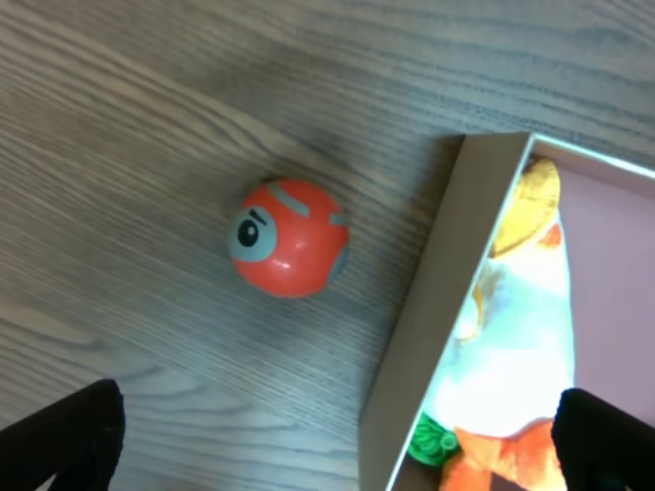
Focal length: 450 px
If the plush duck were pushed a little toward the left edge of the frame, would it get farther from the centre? No.
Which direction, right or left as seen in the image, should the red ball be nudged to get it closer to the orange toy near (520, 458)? Right.
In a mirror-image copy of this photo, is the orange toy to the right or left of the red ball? Left.
